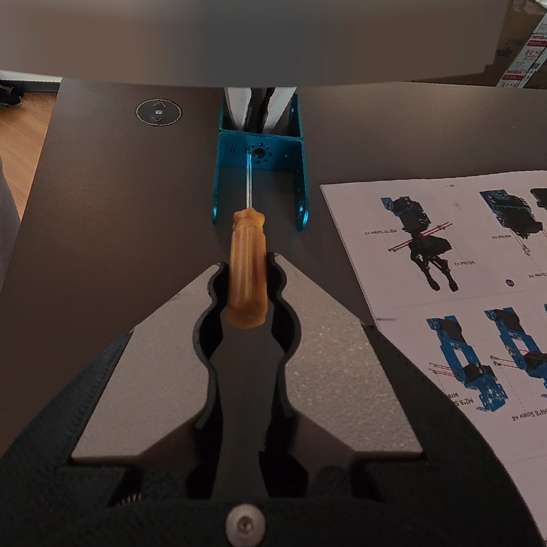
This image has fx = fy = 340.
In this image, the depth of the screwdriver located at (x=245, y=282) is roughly 13.7 centimeters.
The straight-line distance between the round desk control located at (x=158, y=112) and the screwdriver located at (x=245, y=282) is 19.7 centimeters.
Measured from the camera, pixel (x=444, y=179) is 27.3 centimeters away.
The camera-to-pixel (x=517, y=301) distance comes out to 21.6 centimeters.
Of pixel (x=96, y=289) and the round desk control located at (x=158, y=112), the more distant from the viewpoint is the round desk control located at (x=158, y=112).
